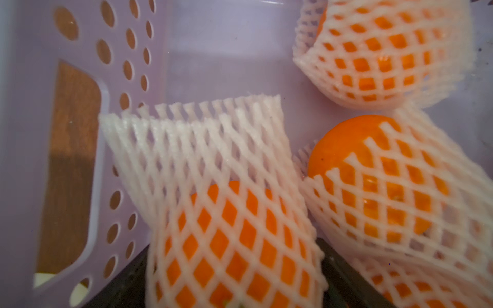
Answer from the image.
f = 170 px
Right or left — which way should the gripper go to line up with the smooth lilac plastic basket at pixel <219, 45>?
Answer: Left
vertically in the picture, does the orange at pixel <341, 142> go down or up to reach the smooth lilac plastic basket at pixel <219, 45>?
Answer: Up
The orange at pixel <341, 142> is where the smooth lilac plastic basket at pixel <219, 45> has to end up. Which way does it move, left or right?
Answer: Right
